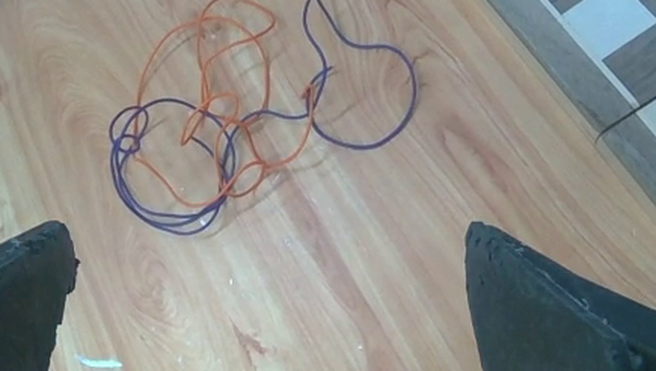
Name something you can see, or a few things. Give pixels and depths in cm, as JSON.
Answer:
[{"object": "small white scrap", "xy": [95, 364], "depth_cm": 38.7}]

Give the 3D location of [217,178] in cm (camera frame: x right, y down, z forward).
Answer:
(-6.6, -0.4, 38.5)

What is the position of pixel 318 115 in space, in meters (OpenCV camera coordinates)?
(-0.006, -0.041, 0.375)

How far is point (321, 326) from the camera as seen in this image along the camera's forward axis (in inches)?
13.91

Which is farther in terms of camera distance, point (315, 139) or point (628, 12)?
point (315, 139)

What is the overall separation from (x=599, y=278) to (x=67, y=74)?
0.350 m

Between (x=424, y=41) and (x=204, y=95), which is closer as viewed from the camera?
(x=424, y=41)

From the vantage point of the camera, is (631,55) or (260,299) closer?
(631,55)

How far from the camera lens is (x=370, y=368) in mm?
342

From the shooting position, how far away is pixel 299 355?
1.161 feet

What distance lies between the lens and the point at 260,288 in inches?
14.43

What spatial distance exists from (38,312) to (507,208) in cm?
25.8

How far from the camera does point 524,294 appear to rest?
0.111 metres

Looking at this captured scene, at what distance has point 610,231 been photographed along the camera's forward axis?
1.056ft

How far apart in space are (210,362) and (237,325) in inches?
1.05

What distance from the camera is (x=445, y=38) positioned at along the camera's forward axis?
1.185 ft

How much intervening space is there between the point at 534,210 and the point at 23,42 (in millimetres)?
362

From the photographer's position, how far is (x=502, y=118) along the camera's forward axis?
0.345 metres
